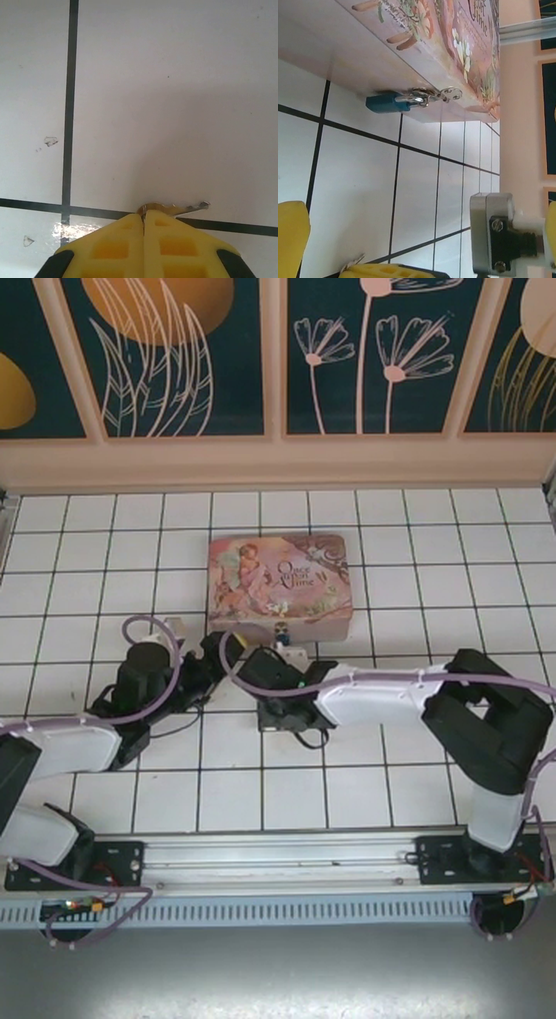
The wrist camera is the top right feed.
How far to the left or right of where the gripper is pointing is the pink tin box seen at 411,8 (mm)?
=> It's 7 millimeters to the left.
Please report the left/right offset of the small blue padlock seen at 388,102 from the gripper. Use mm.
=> Approximately 27 millimeters to the left.
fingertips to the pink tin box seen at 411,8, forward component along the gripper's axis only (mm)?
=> Roughly 55 millimeters.
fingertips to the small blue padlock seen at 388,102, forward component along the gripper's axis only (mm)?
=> Roughly 111 millimeters.
